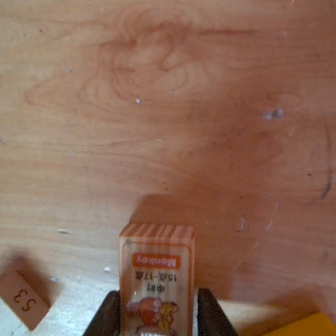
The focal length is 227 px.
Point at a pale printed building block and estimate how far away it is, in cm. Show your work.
Position in the image: (156, 274)
Endpoints: (121, 302), (192, 302)
Apparent span = 192 - 121 = 71 px
Real span ≈ 2.8 cm
Distance = focal length · real span / apparent span = 227 · 2.8 / 71 = 9.0 cm
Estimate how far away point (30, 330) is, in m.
0.099
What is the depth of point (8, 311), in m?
0.099
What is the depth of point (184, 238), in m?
0.086
